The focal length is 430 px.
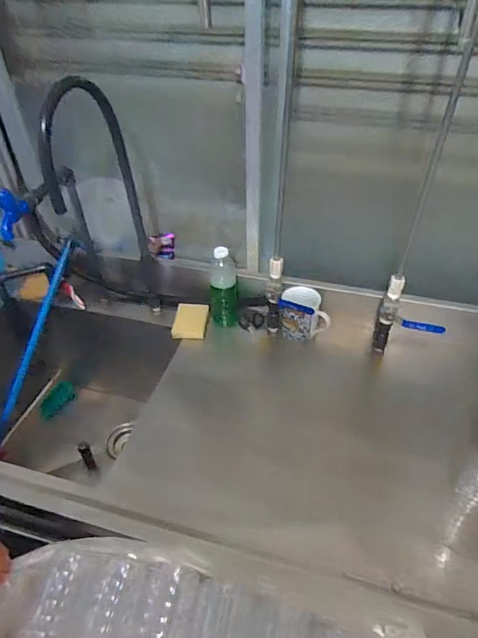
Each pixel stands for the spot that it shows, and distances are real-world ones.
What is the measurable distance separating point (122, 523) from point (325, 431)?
0.471 m

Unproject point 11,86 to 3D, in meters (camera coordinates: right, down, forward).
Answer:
(-0.573, -0.585, 1.081)

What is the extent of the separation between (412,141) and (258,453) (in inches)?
31.62

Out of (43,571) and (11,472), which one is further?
(11,472)

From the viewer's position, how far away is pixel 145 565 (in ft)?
1.749

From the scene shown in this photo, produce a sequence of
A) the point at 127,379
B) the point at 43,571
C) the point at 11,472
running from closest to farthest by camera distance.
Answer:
the point at 43,571
the point at 11,472
the point at 127,379

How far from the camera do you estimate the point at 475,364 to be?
97.6cm

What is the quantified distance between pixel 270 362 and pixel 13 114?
921mm

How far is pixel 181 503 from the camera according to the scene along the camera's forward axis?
843 mm

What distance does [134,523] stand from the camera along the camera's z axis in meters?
0.822

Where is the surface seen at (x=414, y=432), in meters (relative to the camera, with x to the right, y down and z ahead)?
(0.397, 0.257, 0.969)

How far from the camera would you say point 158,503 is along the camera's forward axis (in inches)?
32.63

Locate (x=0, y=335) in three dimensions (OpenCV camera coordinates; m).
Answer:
(-0.624, 0.044, 1.119)

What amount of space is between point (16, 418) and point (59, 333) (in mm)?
270

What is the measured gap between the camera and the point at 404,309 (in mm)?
1029

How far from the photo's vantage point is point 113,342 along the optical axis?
1.392 metres

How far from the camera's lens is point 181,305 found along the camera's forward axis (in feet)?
3.378

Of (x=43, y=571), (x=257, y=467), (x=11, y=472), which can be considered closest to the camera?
(x=43, y=571)

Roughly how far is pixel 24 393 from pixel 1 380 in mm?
115

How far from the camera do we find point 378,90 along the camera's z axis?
3.210 ft

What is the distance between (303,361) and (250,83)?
0.602 meters

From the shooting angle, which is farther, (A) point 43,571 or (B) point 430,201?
(B) point 430,201

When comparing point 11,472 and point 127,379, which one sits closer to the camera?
point 11,472
